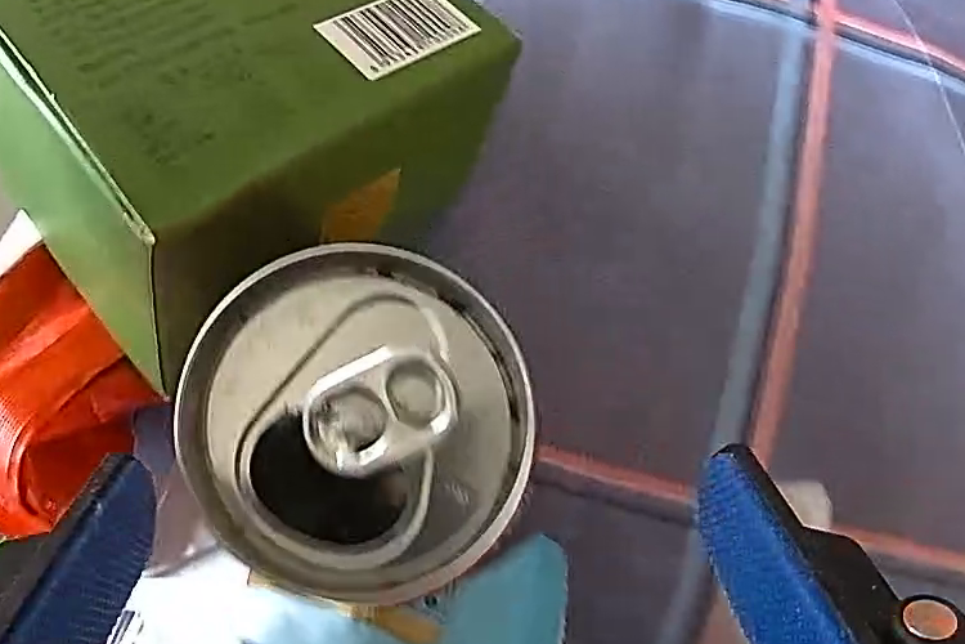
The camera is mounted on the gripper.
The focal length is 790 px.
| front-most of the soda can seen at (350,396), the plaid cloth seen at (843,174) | soda can |
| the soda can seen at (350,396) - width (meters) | 0.055 |
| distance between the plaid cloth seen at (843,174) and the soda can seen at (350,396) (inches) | 7.1 |
